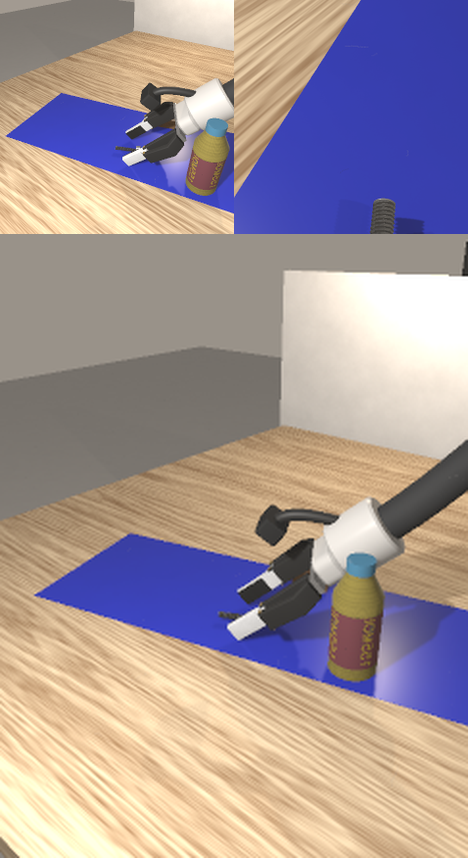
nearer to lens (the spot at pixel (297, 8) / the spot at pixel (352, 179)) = spot at pixel (352, 179)
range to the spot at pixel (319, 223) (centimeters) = 13.0
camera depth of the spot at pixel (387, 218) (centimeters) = 11.4
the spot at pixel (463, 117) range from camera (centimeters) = 15.4
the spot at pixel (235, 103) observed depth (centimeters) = 17.2
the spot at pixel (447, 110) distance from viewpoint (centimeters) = 15.8
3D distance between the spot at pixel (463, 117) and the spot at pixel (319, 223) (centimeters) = 7.6
